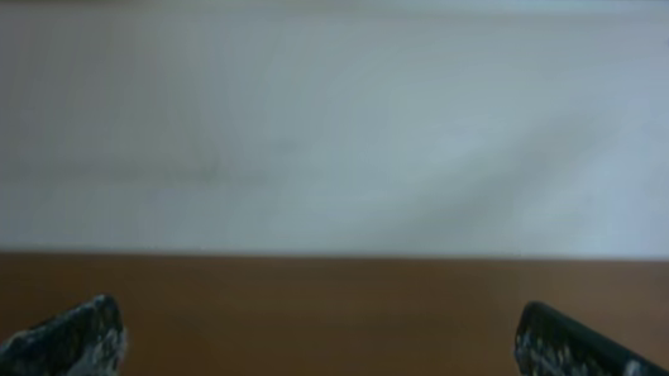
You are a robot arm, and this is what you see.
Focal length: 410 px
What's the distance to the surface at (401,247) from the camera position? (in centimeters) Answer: 64.6 centimeters.
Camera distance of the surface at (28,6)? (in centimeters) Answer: 52.5 centimeters.
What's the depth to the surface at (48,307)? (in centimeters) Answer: 49.8 centimeters.
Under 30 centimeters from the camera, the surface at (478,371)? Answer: No.
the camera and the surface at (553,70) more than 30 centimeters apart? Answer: Yes.
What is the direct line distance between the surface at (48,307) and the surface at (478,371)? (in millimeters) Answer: 503 millimeters.
